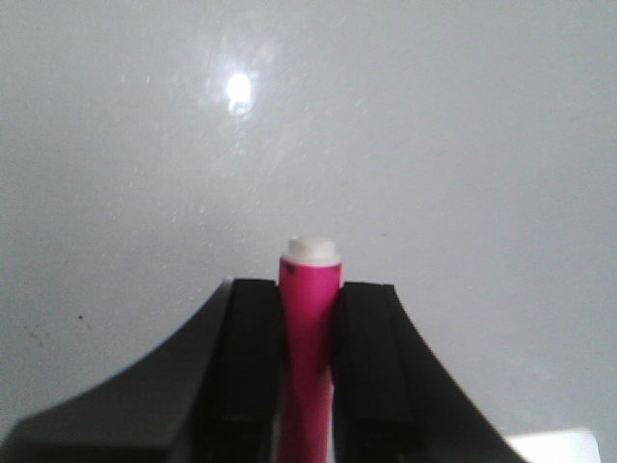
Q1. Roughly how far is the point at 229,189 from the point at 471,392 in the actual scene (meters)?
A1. About 0.141 m

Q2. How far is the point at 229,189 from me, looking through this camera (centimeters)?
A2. About 22.5 cm

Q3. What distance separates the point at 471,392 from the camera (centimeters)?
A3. About 20.6 cm

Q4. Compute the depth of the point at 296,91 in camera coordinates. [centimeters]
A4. About 23.6 cm

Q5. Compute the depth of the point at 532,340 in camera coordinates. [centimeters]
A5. About 21.1 cm

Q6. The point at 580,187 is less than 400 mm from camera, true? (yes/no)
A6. Yes

